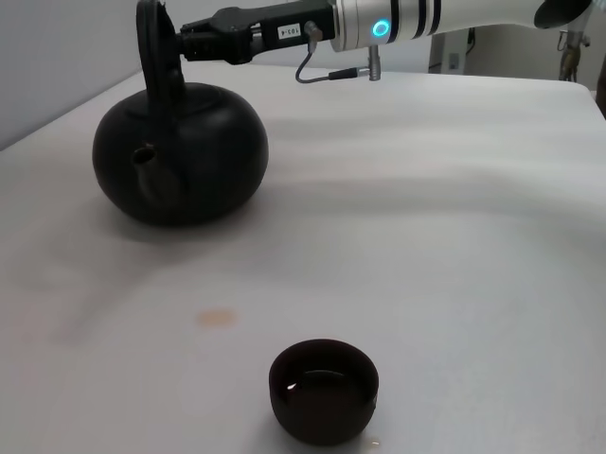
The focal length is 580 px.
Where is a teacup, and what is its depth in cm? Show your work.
Position in the image: (325, 391)
Endpoints: (269, 392), (377, 392)
Span in pixels = 377 - 269 = 108 px
Actual span ≈ 5.1 cm
Distance from the camera = focal length * actual span / span in pixels = 580 * 5.1 / 108 = 27.4 cm
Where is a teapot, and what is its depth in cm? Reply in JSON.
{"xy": [180, 151], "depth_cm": 39.8}
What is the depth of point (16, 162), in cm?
57.1
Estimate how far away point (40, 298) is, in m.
0.38
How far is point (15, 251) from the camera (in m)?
0.43
